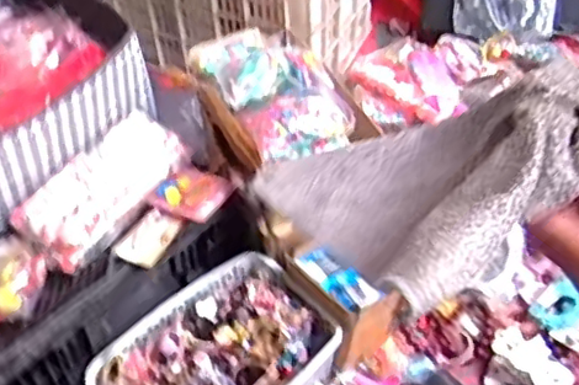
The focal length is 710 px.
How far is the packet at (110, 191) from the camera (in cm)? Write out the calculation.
Opposite edges: (162, 125), (41, 247)
Physical span ≈ 22.8 cm
Span in the image = √((162 − 41)² + (247 − 125)²) = 172 px
Distance = focal length × physical span ÷ span in the image = 710 × 22.8 ÷ 172 = 94.1 cm
